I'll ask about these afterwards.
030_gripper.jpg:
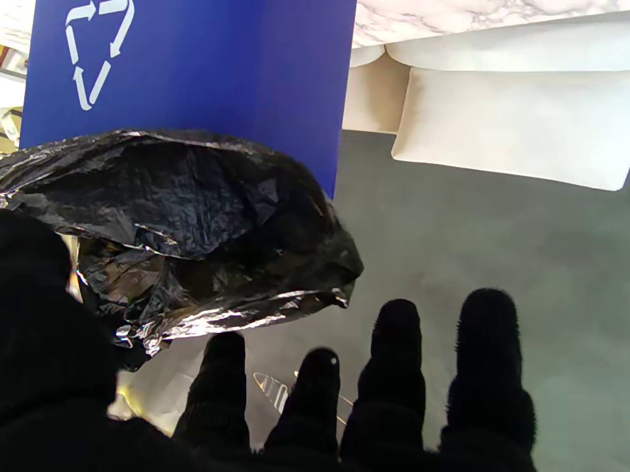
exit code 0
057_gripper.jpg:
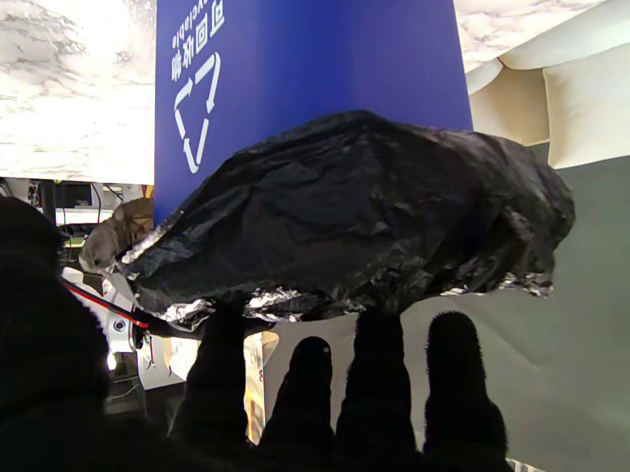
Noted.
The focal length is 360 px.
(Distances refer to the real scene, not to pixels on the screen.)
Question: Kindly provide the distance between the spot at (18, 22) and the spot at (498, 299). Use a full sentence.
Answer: The spot at (498, 299) lies at a distance from the spot at (18, 22) of about 705 mm.

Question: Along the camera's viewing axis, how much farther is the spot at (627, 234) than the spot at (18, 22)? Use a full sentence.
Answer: Behind the spot at (18, 22), at a greater camera distance, sits the spot at (627, 234), by 142 mm.

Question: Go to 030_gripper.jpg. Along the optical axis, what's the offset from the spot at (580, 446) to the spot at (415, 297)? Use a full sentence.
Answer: Behind the spot at (580, 446), at a greater camera distance, sits the spot at (415, 297), by 147 mm.

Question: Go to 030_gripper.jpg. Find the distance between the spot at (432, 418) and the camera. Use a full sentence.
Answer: Along the camera's viewing axis, the spot at (432, 418) is 553 mm out.

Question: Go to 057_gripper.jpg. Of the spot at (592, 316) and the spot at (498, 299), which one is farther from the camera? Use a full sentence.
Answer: Of the spot at (498, 299) and the spot at (592, 316), the more remote from the camera is the spot at (498, 299).

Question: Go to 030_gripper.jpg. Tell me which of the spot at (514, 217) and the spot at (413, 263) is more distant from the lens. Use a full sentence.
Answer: Between the spot at (514, 217) and the spot at (413, 263), the more distant from the lens is the spot at (413, 263).

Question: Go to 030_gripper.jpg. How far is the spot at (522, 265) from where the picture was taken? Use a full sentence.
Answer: The estimated depth of the spot at (522, 265) from the camera is 513 mm.

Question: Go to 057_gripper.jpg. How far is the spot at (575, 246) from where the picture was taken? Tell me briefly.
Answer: The spot at (575, 246) is at a depth of 516 mm.

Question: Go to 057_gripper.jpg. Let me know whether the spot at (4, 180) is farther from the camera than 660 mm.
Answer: Yes.

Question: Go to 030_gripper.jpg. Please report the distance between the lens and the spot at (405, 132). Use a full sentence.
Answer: The camera sees the spot at (405, 132) at a depth of 615 mm.

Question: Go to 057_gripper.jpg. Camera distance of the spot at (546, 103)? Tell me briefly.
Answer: The spot at (546, 103) sits 549 mm from the camera.

